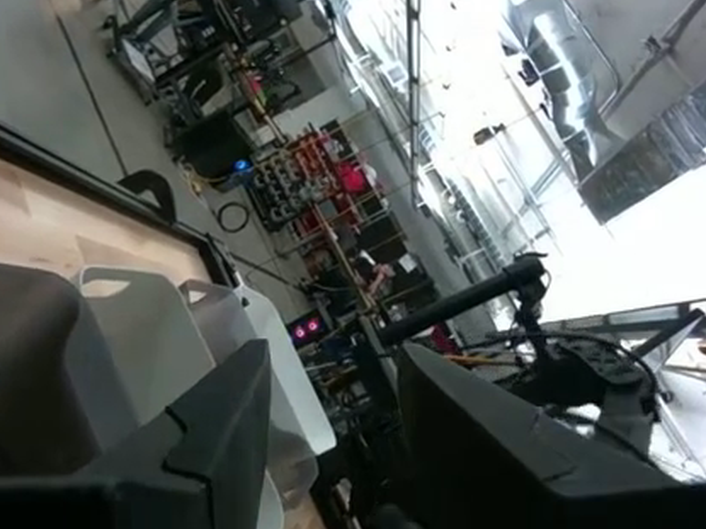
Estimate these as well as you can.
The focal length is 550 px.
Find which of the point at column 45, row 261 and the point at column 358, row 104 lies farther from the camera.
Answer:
The point at column 358, row 104
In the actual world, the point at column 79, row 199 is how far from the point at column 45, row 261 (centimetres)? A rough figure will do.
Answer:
13 centimeters
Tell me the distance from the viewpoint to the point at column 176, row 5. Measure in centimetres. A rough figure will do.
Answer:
335 centimeters
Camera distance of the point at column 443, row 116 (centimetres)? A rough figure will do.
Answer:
444 centimeters
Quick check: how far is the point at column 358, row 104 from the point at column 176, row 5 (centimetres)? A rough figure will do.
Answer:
162 centimeters
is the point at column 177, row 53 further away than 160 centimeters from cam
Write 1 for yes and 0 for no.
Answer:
1
